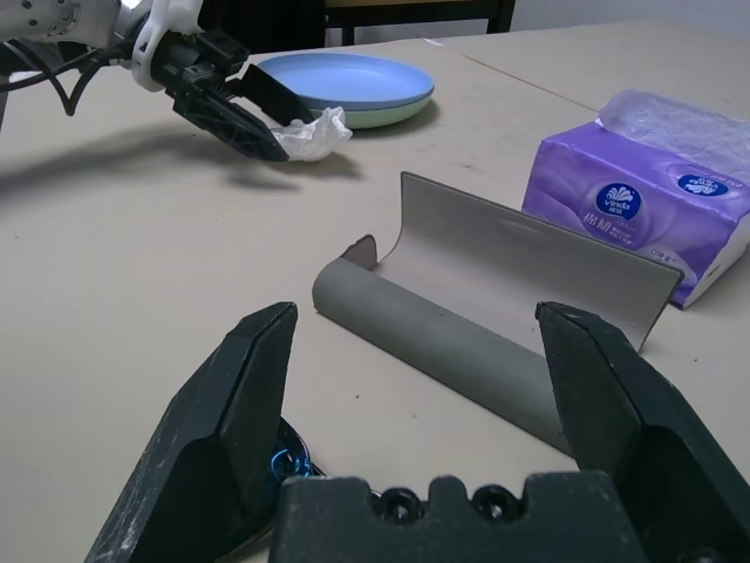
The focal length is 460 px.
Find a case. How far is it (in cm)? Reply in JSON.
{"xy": [492, 305], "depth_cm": 26.4}
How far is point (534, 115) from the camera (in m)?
0.515
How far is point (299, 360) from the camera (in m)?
0.225
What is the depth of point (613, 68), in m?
0.703
